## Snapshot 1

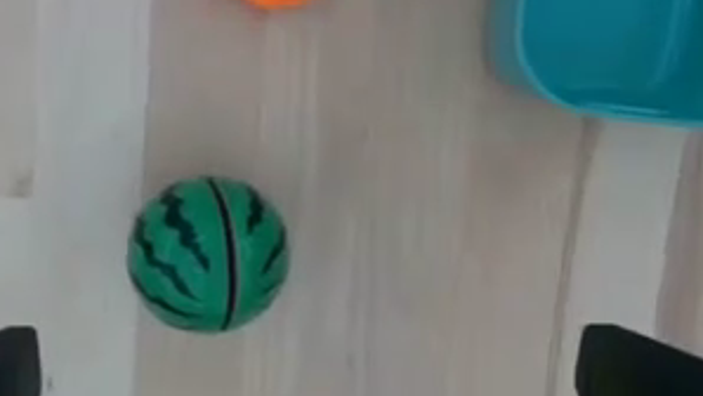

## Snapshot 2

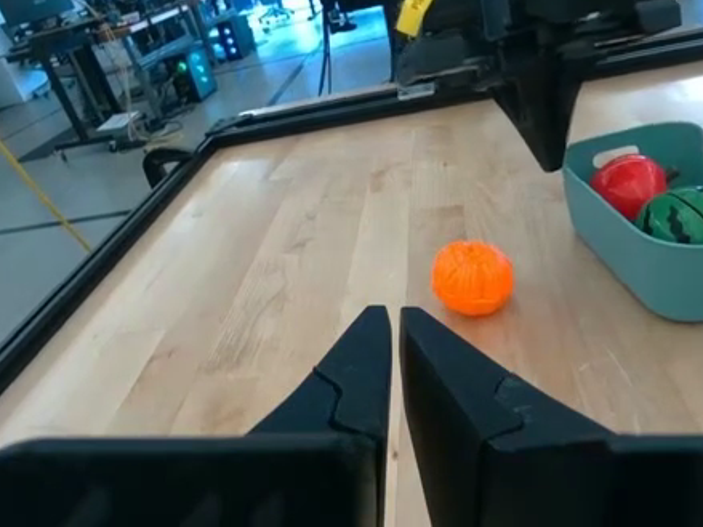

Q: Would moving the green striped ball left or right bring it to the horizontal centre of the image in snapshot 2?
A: left
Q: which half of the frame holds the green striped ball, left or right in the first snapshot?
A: left
